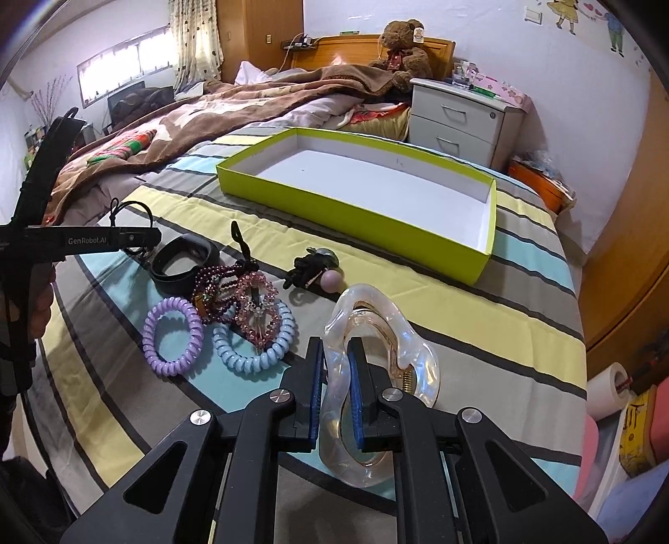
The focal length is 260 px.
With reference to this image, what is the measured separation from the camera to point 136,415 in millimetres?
110

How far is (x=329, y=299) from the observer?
0.173 metres

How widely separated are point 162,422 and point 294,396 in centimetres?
10.8

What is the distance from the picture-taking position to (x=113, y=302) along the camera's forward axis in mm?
166

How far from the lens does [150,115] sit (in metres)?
1.197

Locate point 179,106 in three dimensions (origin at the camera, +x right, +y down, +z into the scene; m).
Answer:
(-1.111, -1.263, 1.301)

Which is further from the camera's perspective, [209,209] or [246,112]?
[246,112]

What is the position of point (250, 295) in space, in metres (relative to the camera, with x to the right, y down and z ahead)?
(-0.053, 0.009, 0.161)

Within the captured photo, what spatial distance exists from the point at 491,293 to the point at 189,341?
0.701 feet

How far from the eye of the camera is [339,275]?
171mm

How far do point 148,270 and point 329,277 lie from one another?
16.8 cm

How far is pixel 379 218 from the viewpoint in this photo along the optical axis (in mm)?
179

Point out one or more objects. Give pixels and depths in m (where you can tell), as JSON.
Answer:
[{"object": "green box", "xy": [368, 218], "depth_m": 0.185}, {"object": "clear hair clip", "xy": [421, 355]}]

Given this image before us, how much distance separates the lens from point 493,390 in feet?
0.409

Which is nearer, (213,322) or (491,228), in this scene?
(213,322)

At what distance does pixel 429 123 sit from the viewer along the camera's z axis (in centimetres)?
84.9

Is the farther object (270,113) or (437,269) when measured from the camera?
(270,113)
